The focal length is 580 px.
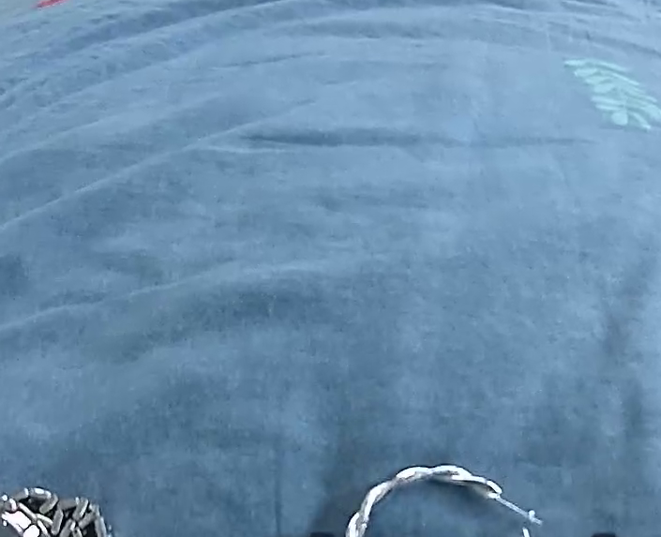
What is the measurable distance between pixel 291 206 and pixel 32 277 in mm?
88

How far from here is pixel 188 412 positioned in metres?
0.132

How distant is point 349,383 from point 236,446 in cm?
3.0

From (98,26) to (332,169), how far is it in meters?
0.295

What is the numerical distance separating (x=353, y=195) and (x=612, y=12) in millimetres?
386

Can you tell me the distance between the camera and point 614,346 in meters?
0.140

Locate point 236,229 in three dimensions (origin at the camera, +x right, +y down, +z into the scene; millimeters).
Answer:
(-29, -13, 179)

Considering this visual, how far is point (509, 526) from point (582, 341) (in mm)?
58

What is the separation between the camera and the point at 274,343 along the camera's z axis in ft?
0.475

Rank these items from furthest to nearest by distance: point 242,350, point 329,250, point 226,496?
point 329,250, point 242,350, point 226,496

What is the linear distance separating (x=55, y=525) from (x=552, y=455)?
114 mm

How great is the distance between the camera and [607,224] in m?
0.180

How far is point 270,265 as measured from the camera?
0.541 feet

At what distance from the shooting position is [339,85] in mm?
260

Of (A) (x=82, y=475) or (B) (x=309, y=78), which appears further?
(B) (x=309, y=78)

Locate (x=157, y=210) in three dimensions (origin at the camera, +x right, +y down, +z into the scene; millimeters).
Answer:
(-59, -21, 189)

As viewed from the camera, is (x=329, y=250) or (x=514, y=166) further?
(x=514, y=166)

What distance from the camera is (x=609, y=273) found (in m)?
0.161

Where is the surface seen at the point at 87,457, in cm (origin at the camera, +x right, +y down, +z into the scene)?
(-6.0, 4.1, 12.5)

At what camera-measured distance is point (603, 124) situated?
24.3 cm

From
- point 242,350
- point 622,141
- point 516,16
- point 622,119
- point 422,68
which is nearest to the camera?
point 242,350

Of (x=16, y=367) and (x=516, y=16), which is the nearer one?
(x=16, y=367)

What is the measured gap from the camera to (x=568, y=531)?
0.340 ft
